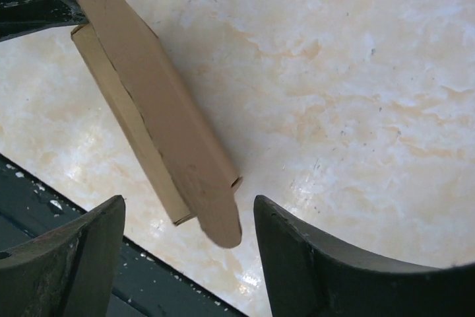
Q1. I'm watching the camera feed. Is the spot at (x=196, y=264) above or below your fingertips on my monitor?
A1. below

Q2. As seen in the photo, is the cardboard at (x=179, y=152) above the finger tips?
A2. yep

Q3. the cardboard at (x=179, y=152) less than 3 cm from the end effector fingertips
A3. nope

